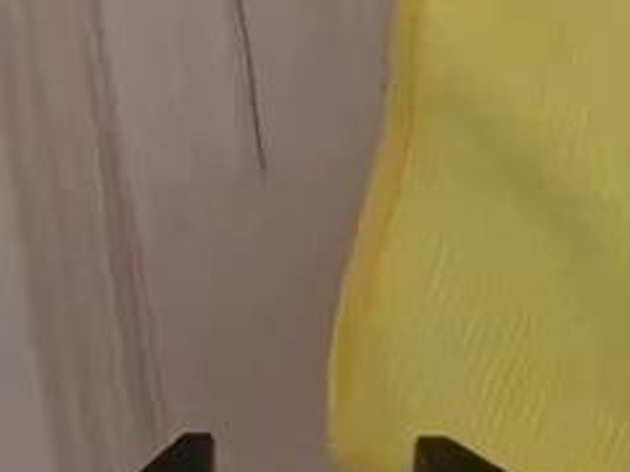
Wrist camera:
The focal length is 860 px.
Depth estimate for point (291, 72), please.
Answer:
0.162m
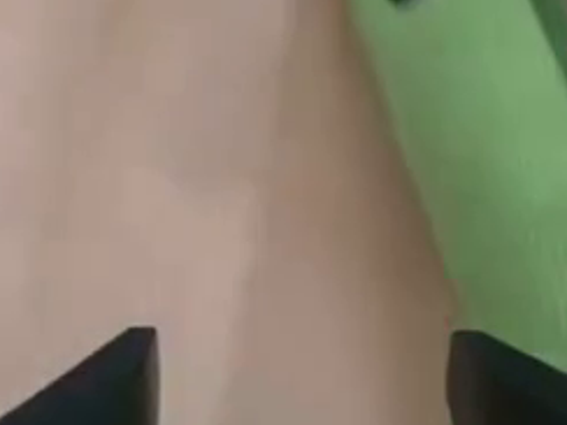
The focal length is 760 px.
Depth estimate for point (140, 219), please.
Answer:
0.192m
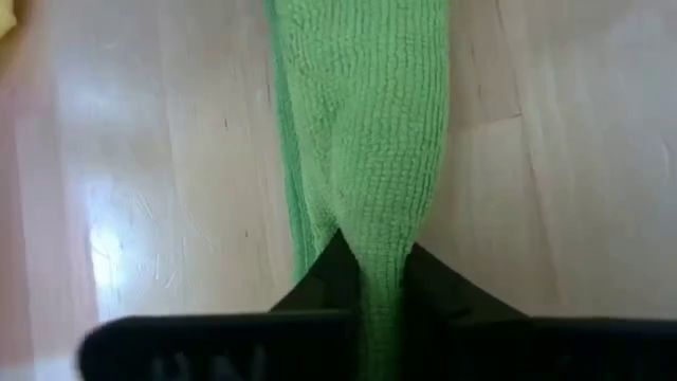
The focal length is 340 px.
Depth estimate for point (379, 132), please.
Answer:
0.092m
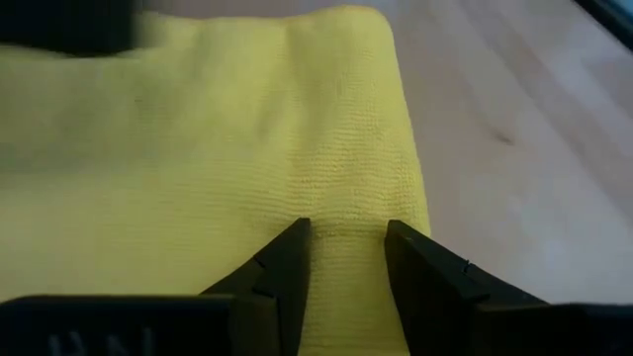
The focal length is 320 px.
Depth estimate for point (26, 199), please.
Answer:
0.108m
